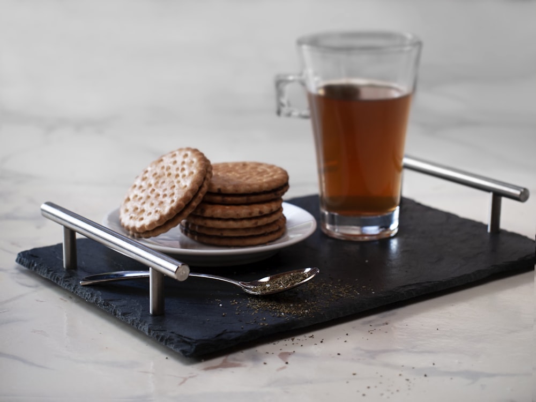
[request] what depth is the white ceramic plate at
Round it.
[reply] Approx. 79 cm.
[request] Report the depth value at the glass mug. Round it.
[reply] Approx. 85 cm.
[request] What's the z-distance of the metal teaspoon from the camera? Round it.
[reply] Approx. 76 cm.
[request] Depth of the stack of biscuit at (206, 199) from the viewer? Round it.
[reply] Approx. 82 cm.
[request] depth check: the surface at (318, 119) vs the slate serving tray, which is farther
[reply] The surface at (318, 119).
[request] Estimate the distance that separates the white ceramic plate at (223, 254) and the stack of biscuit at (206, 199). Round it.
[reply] Approx. 5 cm.
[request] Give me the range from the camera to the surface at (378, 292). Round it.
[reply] Approx. 77 cm.
